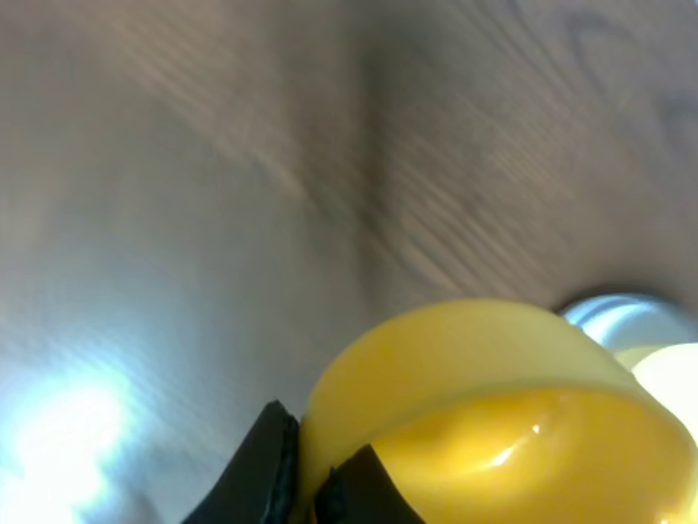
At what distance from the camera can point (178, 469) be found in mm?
311

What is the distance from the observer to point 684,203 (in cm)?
43.1

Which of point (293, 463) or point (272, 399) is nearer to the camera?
point (293, 463)

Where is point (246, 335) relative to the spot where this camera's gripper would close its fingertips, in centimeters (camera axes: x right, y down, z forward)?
(-6.3, 1.7, 23.0)

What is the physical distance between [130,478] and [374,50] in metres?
0.347

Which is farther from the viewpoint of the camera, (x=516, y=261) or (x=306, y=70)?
(x=516, y=261)

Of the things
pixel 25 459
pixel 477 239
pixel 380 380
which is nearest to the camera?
pixel 380 380

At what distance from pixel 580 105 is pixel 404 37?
15.9 centimetres

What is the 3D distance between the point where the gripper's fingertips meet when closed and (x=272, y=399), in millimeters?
248

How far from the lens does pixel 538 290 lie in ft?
1.280

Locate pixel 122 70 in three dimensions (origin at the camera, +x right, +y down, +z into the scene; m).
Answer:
(-0.151, -0.128, 0.302)

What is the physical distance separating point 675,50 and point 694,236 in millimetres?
161

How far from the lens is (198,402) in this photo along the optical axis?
0.315 m

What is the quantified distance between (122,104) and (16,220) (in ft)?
0.335

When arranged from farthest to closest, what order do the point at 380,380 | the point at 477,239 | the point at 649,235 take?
the point at 649,235 > the point at 477,239 > the point at 380,380

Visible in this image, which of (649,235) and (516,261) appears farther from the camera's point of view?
(649,235)

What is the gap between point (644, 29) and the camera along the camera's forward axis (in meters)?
0.419

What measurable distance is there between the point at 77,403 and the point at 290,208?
192mm

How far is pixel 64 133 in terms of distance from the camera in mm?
291

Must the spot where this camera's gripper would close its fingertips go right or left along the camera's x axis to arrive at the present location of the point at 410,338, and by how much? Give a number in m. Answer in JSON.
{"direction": "right", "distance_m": 0.019}

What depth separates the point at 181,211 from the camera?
1.024ft

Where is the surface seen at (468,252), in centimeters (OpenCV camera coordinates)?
(9.1, -0.7, 37.3)

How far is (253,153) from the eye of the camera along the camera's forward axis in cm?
32.6

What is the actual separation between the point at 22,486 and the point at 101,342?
4.09 inches

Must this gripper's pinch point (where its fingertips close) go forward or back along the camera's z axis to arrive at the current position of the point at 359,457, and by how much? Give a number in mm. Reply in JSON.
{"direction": "back", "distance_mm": 24}

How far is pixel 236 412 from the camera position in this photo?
1.059ft

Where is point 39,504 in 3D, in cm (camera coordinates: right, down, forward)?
(-20.0, 15.7, 28.7)
